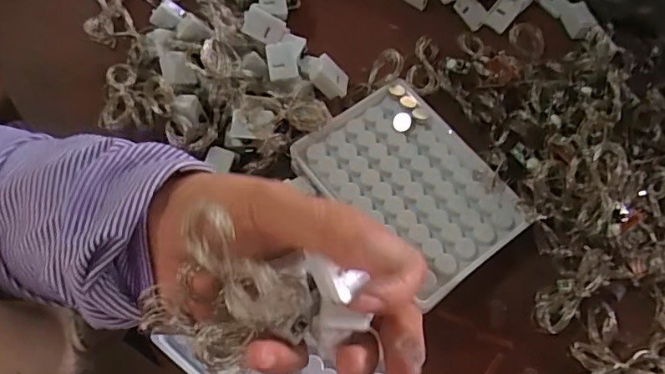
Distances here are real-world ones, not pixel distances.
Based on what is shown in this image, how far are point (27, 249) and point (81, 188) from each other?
0.037m

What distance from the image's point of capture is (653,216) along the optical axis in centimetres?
32.9

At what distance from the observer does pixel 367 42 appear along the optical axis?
407 mm

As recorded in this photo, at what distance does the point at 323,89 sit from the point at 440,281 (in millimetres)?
150

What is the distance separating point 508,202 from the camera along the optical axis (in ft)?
1.063

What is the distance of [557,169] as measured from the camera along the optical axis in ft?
1.015

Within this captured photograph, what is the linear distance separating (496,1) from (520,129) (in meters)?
0.139

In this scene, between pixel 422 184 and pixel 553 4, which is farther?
pixel 553 4

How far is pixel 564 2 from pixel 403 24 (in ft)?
0.472

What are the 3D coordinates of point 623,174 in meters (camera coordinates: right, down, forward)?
(0.169, -0.007, 0.302)

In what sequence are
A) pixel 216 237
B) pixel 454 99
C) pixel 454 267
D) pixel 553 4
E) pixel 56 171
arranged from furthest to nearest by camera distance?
1. pixel 553 4
2. pixel 454 99
3. pixel 454 267
4. pixel 56 171
5. pixel 216 237

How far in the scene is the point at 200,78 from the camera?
36.1 centimetres

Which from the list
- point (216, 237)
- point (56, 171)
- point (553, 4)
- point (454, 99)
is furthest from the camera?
point (553, 4)

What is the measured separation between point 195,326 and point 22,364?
10.0 cm

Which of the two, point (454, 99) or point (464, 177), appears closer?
point (464, 177)

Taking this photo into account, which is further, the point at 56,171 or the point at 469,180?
the point at 469,180

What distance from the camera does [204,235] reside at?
0.210 m

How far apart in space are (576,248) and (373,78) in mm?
170

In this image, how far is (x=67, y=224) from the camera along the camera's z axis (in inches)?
8.91

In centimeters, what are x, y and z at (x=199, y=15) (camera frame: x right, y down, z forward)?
(-9.6, -12.4, 37.6)

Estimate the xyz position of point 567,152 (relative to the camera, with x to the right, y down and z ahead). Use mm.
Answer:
(143, -21, 315)

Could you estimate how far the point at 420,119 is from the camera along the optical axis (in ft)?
1.127

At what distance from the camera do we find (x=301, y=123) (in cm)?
33.3
